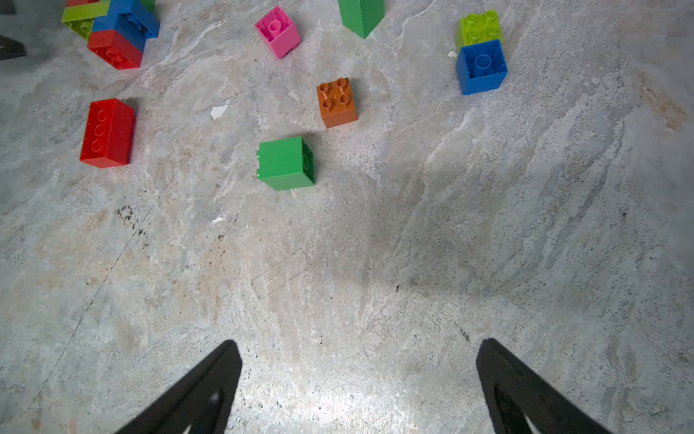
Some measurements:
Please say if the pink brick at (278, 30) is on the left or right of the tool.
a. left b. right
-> a
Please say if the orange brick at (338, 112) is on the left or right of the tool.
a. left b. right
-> a
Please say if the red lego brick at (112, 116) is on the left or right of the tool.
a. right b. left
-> b
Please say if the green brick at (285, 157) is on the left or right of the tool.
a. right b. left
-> b
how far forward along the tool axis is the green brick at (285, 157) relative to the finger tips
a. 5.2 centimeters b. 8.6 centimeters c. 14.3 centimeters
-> c
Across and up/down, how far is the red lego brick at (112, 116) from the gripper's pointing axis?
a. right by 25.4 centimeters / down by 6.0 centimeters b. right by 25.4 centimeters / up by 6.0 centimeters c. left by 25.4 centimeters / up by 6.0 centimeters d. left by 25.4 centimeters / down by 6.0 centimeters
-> c
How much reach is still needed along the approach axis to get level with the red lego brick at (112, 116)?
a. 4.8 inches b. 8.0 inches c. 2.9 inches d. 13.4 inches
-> b
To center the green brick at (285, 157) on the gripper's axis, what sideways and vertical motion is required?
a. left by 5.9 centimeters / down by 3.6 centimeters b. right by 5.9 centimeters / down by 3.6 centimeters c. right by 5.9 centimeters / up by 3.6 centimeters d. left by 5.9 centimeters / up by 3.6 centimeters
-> d
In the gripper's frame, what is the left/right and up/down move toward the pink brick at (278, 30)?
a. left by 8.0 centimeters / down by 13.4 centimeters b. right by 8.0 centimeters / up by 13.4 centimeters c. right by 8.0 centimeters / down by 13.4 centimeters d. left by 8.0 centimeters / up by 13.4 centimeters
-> d
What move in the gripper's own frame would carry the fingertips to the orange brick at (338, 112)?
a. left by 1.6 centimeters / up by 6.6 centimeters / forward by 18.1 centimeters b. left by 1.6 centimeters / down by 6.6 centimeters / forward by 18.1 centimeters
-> a
